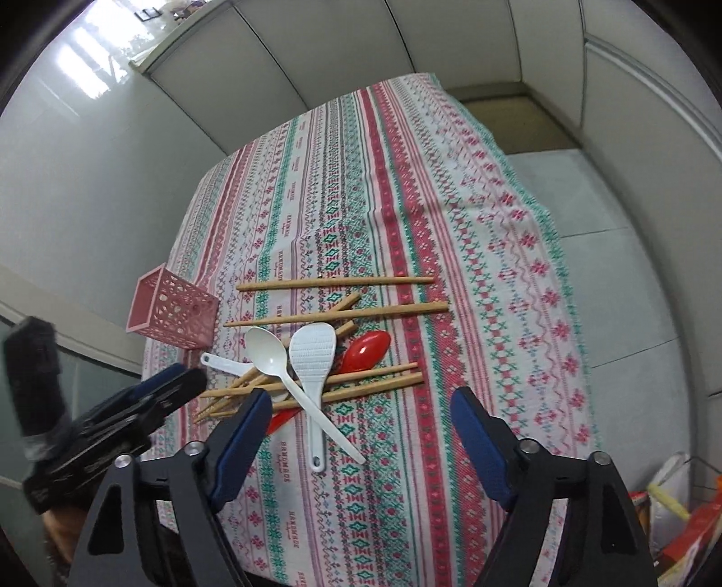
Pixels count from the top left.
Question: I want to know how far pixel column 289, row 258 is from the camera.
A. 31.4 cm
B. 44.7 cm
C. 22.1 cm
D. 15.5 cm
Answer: A

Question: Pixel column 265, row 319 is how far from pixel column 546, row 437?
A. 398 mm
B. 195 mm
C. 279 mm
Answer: C

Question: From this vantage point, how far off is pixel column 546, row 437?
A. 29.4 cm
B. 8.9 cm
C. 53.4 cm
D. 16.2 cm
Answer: D

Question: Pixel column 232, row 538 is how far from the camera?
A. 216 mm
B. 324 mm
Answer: A

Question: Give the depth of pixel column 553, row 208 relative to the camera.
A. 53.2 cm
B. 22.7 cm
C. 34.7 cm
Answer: A

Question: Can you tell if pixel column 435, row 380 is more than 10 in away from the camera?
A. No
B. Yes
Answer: A

